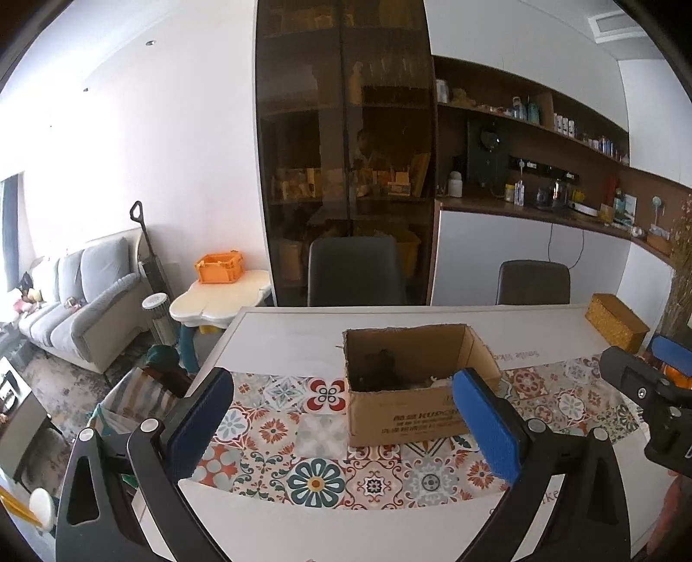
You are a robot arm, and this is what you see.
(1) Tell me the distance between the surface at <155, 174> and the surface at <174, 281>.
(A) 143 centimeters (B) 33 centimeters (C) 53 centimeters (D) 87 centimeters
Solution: (D) 87 centimeters
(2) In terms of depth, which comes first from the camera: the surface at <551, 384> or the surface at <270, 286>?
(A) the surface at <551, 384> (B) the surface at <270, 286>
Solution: (A) the surface at <551, 384>
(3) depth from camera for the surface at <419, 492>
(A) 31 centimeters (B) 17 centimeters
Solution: (A) 31 centimeters
